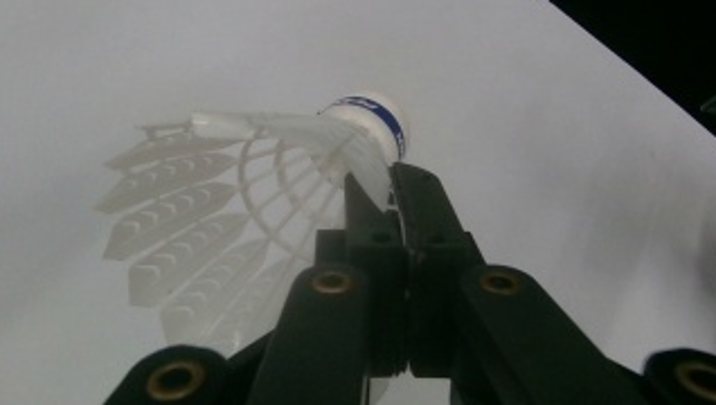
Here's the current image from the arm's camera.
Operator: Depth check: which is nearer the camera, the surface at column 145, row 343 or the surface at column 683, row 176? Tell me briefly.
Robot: The surface at column 145, row 343, by the look of it.
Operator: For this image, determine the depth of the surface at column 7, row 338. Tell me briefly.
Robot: It's roughly 18 centimetres from the lens.
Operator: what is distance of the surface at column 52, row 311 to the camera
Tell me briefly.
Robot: Around 19 centimetres.
